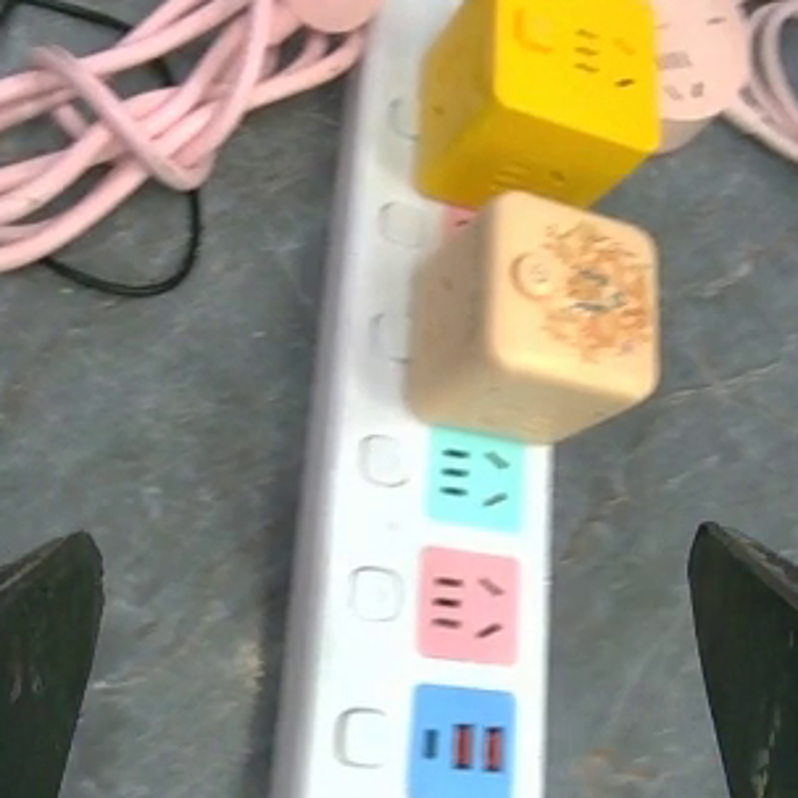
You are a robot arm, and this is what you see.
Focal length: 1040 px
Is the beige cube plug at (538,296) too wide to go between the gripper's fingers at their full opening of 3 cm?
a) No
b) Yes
b

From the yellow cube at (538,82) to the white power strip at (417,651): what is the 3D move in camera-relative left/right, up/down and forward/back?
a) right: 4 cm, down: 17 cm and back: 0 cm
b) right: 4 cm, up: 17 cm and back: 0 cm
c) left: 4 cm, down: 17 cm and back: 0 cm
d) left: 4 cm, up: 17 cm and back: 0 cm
c

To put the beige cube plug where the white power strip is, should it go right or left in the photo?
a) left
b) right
a

